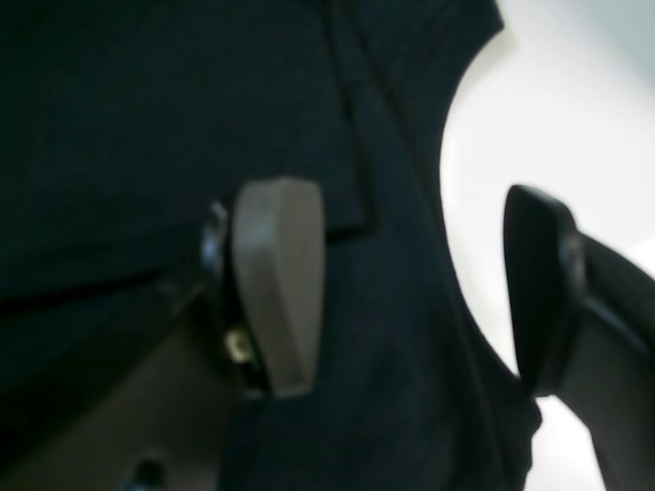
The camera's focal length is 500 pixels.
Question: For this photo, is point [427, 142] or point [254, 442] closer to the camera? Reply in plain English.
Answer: Point [254, 442] is closer to the camera.

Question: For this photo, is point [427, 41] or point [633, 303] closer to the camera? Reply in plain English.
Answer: Point [633, 303] is closer to the camera.

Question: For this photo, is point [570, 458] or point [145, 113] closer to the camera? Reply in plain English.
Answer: Point [570, 458] is closer to the camera.

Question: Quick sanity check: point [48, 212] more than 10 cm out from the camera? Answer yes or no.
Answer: yes

